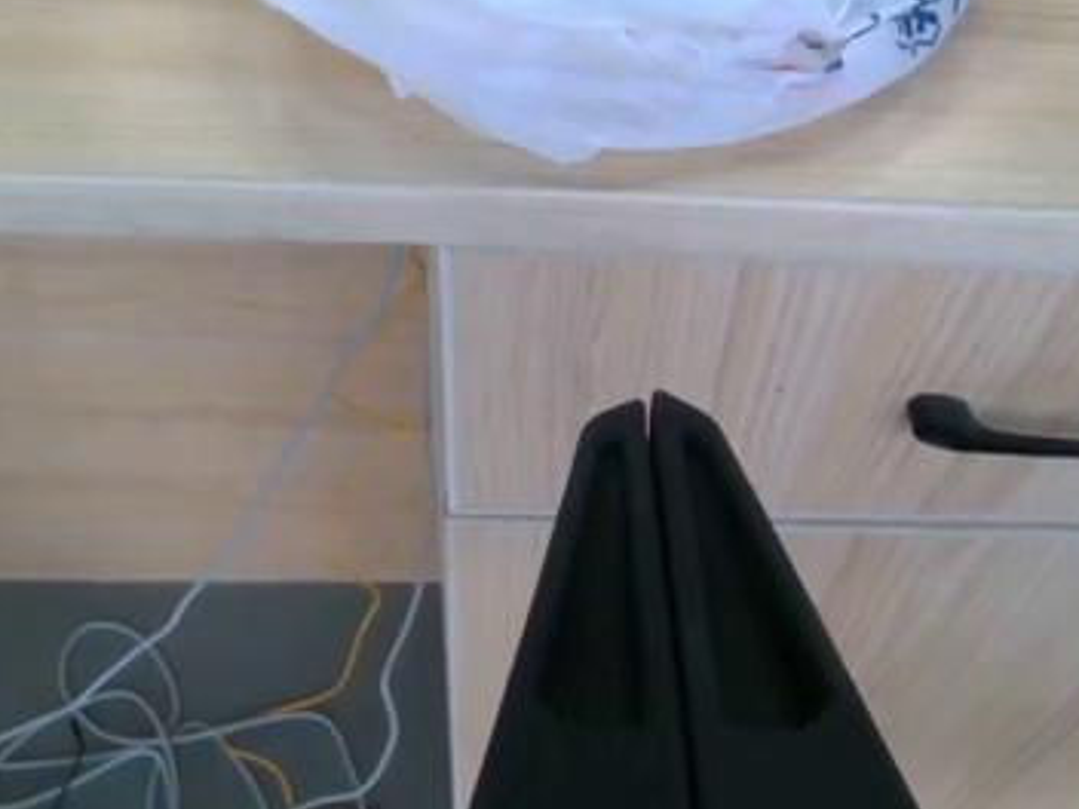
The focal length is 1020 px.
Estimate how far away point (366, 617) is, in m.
1.222
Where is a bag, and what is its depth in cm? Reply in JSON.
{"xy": [611, 7], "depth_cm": 25.6}
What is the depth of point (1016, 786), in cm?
58.2
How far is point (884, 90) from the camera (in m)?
0.315
